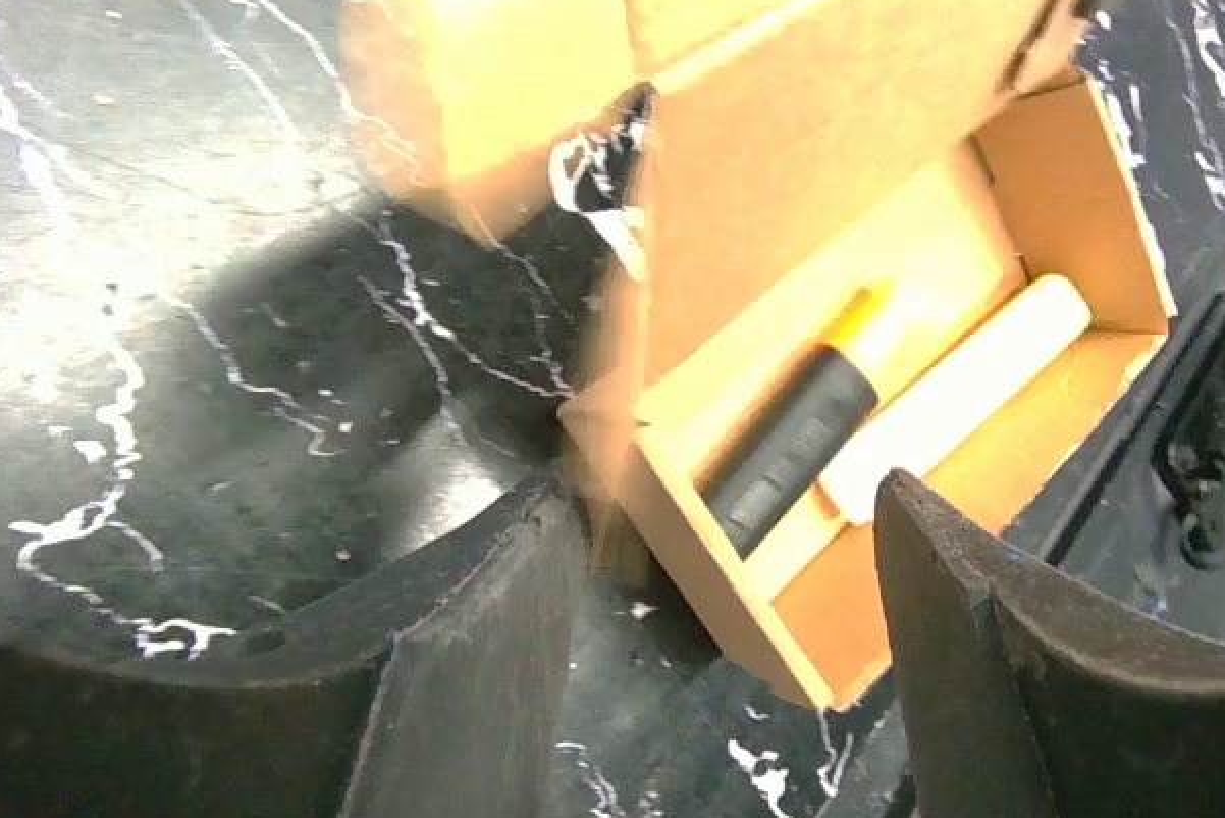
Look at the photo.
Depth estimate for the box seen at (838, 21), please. 133 millimetres.
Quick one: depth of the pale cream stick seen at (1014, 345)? 308 millimetres.
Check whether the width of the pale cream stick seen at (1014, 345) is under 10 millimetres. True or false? False.
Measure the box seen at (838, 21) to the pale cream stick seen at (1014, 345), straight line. 197 millimetres.
